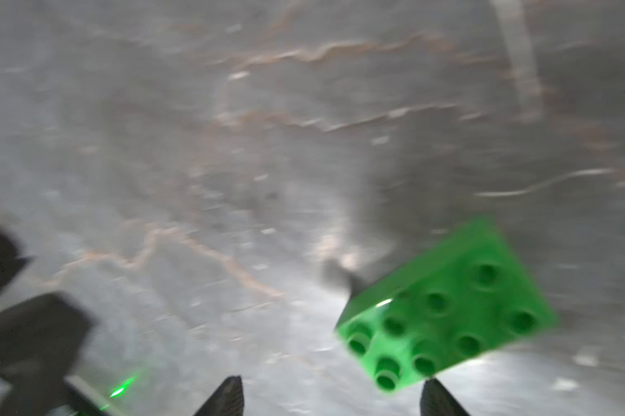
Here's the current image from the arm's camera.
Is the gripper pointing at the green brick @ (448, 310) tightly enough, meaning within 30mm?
no
